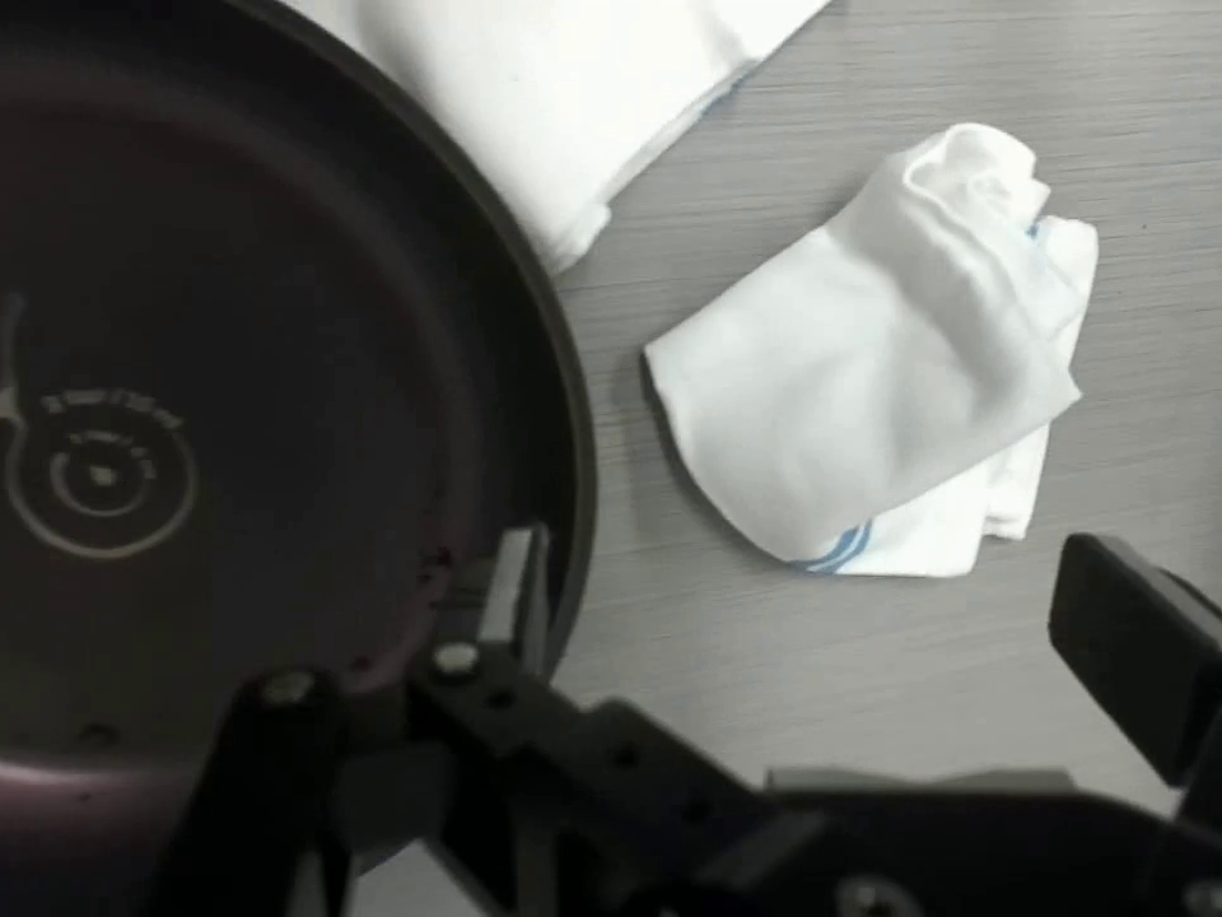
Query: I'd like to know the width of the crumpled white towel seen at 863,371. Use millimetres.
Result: Around 188 mm
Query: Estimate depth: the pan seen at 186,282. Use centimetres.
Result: Around 29.7 cm
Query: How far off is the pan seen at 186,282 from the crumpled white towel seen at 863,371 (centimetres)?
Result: Around 24.2 cm
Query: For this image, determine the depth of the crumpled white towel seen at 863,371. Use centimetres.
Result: Around 36.3 cm
